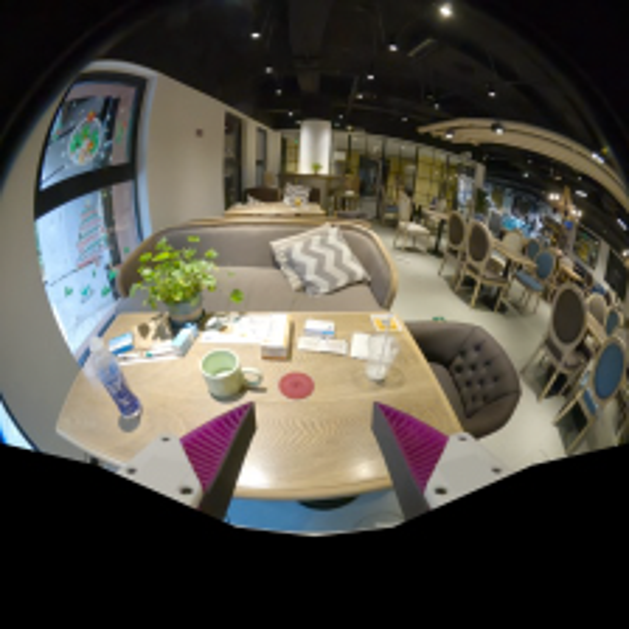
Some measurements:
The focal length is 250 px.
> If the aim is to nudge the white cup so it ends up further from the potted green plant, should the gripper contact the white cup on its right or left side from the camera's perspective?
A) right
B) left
B
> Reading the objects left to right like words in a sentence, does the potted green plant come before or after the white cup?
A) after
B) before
B
